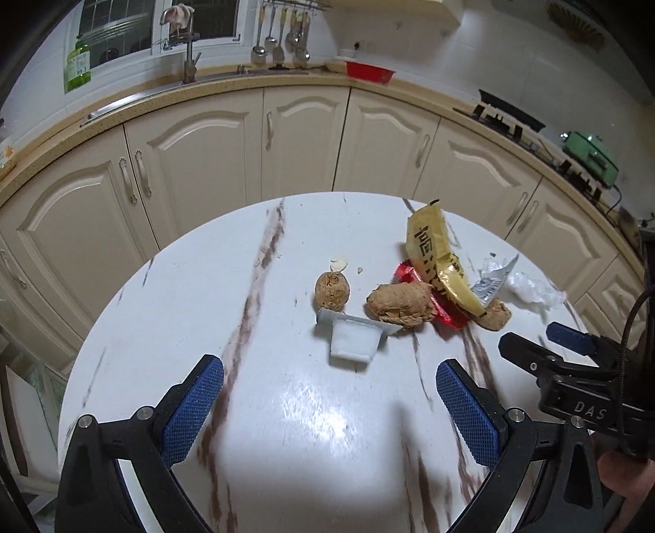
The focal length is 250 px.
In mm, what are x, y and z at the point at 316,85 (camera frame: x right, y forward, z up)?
(-39, 755, 773)

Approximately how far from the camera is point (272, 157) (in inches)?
34.27

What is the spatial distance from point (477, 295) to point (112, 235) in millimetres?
848

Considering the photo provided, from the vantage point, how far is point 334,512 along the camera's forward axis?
120 millimetres

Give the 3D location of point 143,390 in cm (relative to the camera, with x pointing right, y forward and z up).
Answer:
(-13.3, 14.9, -7.1)

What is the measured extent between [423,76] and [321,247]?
5.000 ft

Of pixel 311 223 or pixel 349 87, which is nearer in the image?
pixel 311 223

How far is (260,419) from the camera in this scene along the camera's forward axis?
0.154 meters

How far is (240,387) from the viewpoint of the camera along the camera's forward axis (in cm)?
16.6

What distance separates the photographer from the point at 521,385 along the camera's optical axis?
187 millimetres

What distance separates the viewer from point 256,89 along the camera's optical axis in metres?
0.620

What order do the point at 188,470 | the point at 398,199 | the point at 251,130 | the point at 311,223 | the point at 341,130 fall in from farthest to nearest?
the point at 341,130 → the point at 251,130 → the point at 398,199 → the point at 311,223 → the point at 188,470

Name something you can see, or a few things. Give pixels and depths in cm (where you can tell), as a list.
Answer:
- window (119, 29)
- small white cup (353, 340): 17.7 cm

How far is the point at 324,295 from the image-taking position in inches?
7.33

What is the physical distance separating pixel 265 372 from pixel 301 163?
1024mm

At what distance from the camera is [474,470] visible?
0.139m

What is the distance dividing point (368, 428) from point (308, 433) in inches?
1.57

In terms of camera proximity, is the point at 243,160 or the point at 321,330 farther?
the point at 243,160
